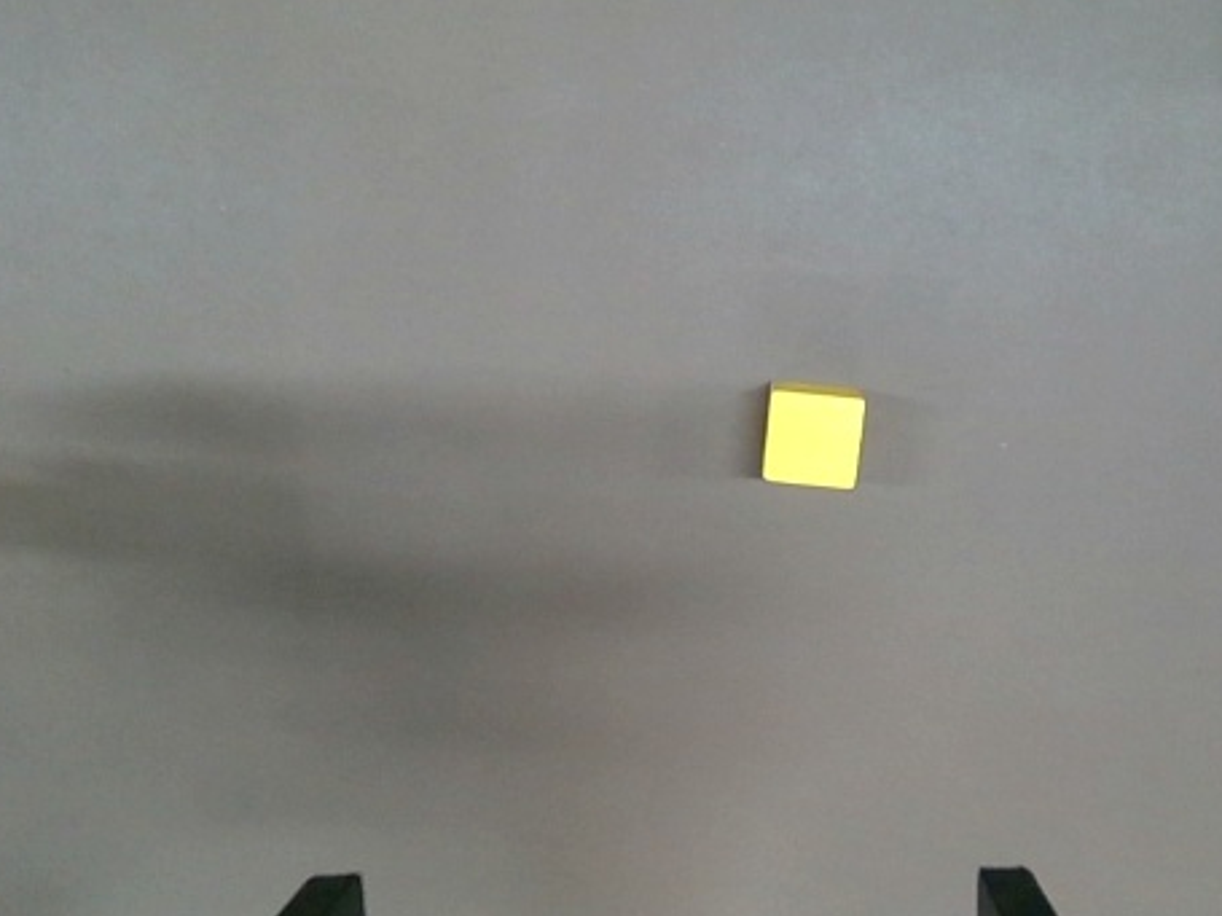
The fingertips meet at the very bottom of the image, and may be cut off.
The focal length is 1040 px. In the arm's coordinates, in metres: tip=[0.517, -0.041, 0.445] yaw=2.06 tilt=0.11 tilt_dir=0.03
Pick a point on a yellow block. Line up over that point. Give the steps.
Yellow block: at (809, 420)
Where the gripper would land: (754, 449)
Gap right in the image ≈ 0.031 m
Gap up in the image ≈ 0.022 m
Image right, in the arm's axes = (cos(yaw), sin(yaw)) = (cos(2.06), sin(2.06)) = (-0.470, 0.883)
Image up, in the arm's axes = (-sin(yaw), cos(yaw)) = (-0.883, -0.470)
Move = gap right × image right + gap up × image up = 0.031 × (-0.470, 0.883) + 0.022 × (-0.883, -0.470) = (-0.034, 0.017) m
New position = tip + move = (0.517, -0.041) + (-0.034, 0.017) = (0.483, -0.024) m
Distance to move = √((-0.034)² + 0.017²) = 0.038 m
Already lined up (within 0.02 m)? 0.038 ≥ 0.02, so no
